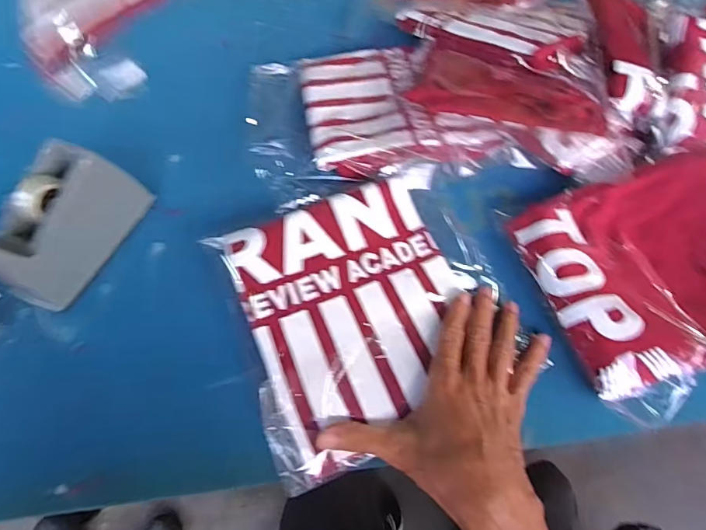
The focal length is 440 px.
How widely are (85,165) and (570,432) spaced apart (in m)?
0.477

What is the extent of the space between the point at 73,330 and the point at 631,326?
49.2cm

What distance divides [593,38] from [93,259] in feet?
1.898

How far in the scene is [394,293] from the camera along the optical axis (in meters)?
0.405

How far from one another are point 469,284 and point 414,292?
53mm

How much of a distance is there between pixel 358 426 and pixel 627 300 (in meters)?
0.261

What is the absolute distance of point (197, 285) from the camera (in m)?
0.444

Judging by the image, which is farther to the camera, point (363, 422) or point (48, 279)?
point (48, 279)

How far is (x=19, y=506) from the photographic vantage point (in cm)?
36.5

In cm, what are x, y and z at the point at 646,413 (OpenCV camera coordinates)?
(23.6, 11.9, 33.4)

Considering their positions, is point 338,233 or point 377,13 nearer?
point 338,233

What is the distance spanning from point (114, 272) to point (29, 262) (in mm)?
71

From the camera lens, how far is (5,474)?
1.230 ft

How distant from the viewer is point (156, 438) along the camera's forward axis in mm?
396

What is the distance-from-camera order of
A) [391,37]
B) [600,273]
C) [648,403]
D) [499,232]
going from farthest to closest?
[391,37]
[499,232]
[600,273]
[648,403]

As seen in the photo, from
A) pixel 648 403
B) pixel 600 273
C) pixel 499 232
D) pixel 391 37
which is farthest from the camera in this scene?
pixel 391 37

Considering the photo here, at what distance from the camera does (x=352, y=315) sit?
1.295 feet

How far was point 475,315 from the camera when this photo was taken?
1.282 ft

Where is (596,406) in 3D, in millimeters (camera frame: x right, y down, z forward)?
(205, 118, 353)

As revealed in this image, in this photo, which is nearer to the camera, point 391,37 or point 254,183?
point 254,183

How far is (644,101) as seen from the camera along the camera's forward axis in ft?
1.425

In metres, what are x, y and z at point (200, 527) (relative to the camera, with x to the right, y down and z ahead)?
(-0.370, 0.647, 1.142)

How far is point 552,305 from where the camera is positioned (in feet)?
1.280
